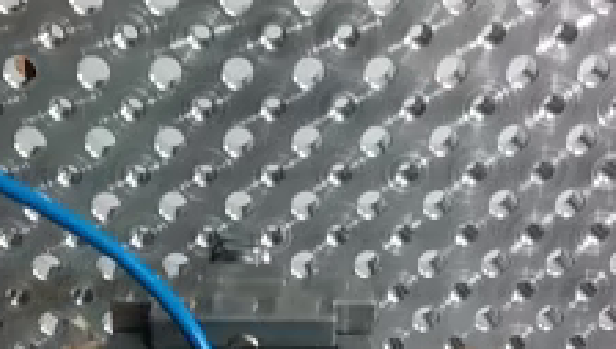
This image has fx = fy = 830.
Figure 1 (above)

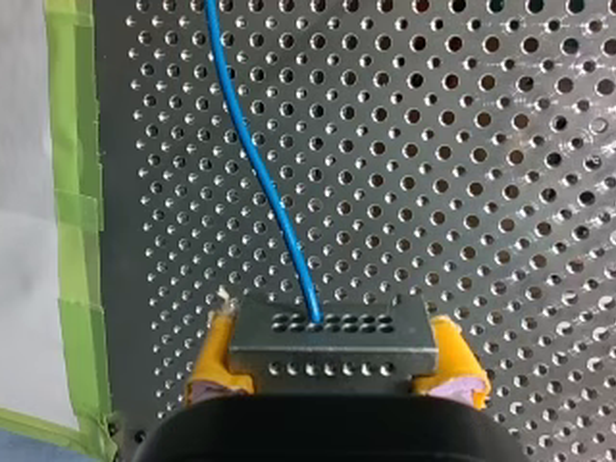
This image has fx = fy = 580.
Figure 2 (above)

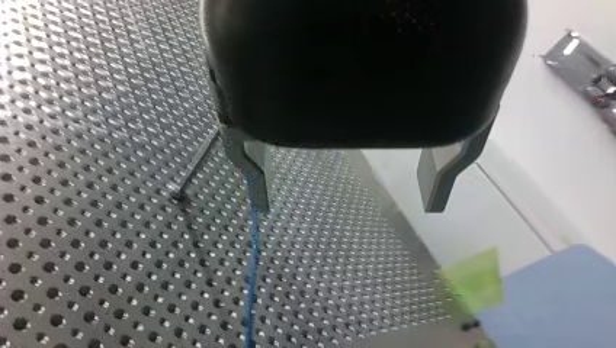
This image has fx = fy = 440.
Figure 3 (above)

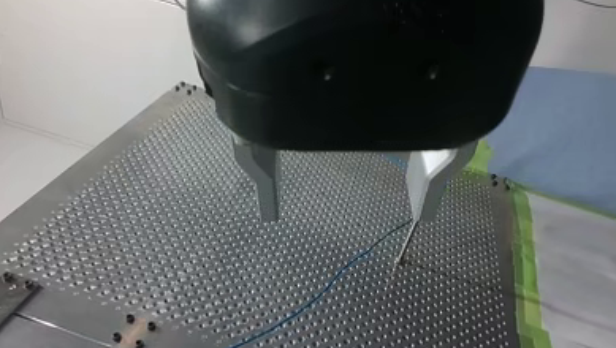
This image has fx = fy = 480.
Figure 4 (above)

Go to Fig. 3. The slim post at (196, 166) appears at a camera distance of 16.6 inches.
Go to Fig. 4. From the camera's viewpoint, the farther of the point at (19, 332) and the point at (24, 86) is the point at (24, 86).
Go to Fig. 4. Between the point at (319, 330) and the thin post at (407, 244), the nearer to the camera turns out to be the point at (319, 330).
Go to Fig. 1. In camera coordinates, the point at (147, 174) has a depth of 9.6 inches.
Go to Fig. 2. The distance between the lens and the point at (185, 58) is 14.9 inches.
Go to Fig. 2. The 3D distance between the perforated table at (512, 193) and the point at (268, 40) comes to 6.7 inches.
